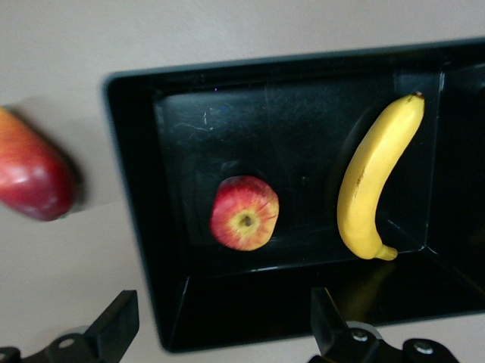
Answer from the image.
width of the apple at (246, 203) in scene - 6.0 cm.
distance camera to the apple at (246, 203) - 26.6 cm.
